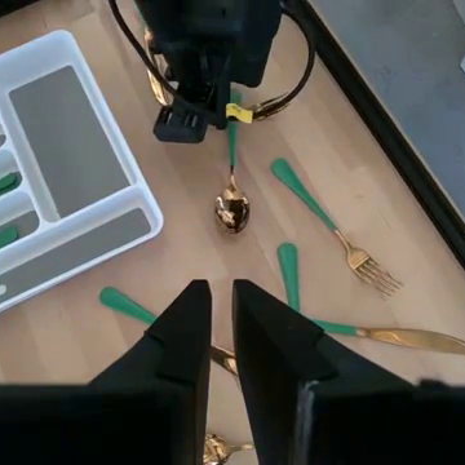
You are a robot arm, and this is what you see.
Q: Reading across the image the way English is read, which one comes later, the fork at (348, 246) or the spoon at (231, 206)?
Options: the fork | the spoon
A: the fork
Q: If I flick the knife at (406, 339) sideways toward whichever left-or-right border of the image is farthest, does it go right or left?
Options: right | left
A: left
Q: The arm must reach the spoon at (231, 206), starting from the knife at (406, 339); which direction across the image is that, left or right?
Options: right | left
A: left
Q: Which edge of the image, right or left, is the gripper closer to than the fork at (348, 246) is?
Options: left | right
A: left
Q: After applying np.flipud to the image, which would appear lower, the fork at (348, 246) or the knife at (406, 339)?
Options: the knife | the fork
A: the fork
